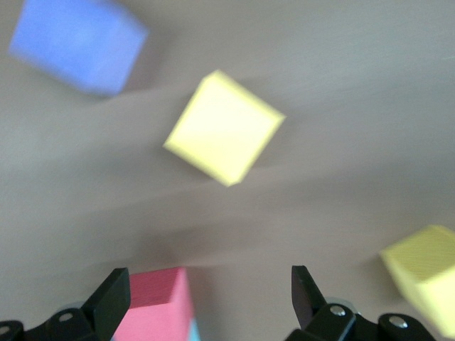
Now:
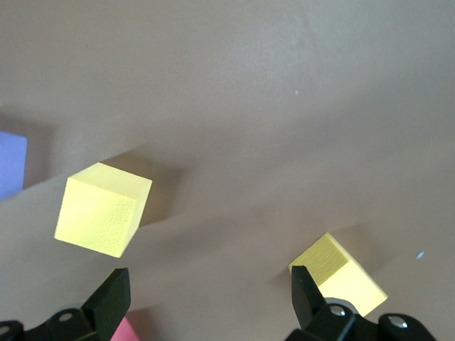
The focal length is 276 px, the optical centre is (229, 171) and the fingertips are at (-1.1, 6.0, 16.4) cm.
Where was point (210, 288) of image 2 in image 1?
[289, 259]
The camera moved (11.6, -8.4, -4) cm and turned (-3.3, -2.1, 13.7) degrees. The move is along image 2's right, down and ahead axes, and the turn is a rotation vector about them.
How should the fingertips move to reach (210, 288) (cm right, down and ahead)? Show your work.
Match in image 1: (289, 259)
Lens distortion: small
Corrected for the turn = (289, 259) rotated by (3.3, 2.1, -13.7) degrees = (316, 225)
Shift in x = 316 - 210 = 106 px
Pixels from centre = 316 - 229 = 87 px
Depth = (focal length × move right - pixels from centre × move ahead) / shift = (276 × 11.6 - 87 × (-4)) / 106 = (3201.6 - (-348)) / 106 = 3549.6 / 106 = 33.5 cm
Right of the camera = (x - centre x) × depth / focal length = (210 - 229) × 33.5 / 276 = -2.3 cm
Down from the camera = (y - centre y) × depth / focal length = (288 - 171) × 33.5 / 276 = 14.2 cm
From the fingertips = (right, down, depth) - fingertips = (-2.3, 14.2, 33.5) - (-1.1, 6.0, 16.4) = (-1.2, 8.2, 17.1) cm
Between the fingers? no
